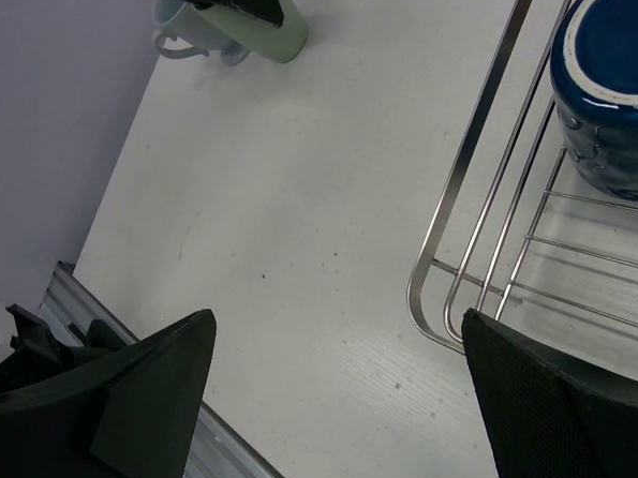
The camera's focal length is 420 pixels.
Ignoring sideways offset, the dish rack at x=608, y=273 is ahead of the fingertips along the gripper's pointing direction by 7 cm.
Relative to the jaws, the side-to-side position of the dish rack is 16 cm to the right.
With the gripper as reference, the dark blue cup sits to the right.
